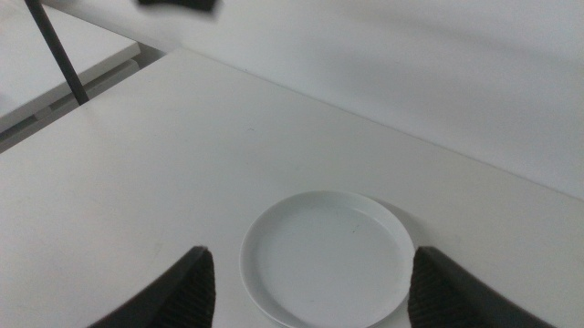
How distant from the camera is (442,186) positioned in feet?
1.697

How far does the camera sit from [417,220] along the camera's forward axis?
0.485 metres

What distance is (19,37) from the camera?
900 millimetres

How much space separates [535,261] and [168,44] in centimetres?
74.4

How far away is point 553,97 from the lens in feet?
1.507

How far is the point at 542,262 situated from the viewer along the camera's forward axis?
43.8 cm

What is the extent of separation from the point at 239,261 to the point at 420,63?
335 mm

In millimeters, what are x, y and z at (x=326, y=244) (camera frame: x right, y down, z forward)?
(46, 90, 469)

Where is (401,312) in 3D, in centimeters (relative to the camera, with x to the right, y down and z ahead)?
(11.5, 14.7, 41.3)

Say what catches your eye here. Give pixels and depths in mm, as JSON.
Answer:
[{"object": "white bowl", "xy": [321, 257], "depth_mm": 458}]

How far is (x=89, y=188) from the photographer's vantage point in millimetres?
570

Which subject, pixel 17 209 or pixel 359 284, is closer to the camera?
pixel 359 284

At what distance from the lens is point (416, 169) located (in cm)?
54.1

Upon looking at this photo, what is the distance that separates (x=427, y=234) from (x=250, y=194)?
0.220m

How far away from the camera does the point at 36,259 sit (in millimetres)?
492

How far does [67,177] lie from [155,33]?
39.7 centimetres

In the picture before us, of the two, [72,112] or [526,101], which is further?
[72,112]

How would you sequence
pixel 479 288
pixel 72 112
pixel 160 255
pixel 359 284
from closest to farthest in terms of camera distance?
pixel 479 288
pixel 359 284
pixel 160 255
pixel 72 112
